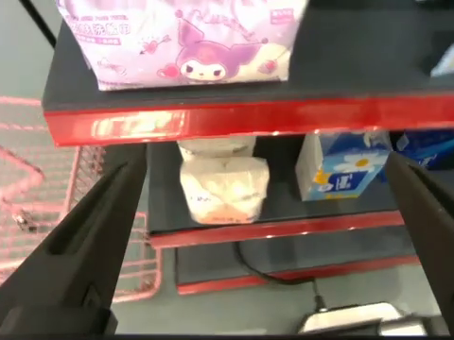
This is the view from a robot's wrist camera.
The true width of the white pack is 0.155 m.
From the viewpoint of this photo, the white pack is 0.583 m away.
